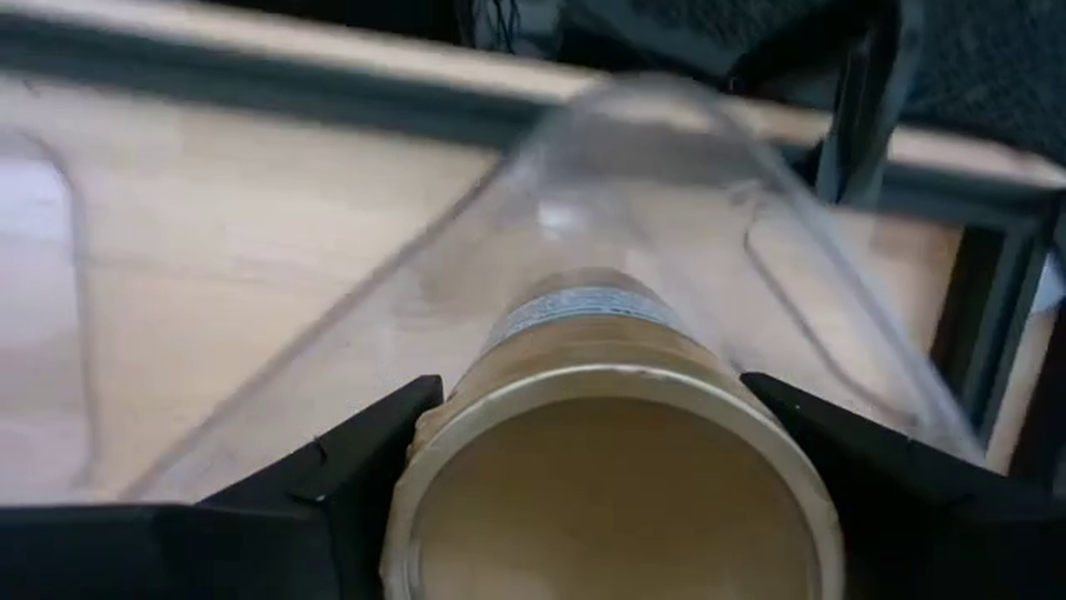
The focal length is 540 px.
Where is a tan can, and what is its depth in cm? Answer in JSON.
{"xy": [615, 437], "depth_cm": 7.1}
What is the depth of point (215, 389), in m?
0.221
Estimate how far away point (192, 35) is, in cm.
18.3
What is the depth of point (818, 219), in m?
0.226
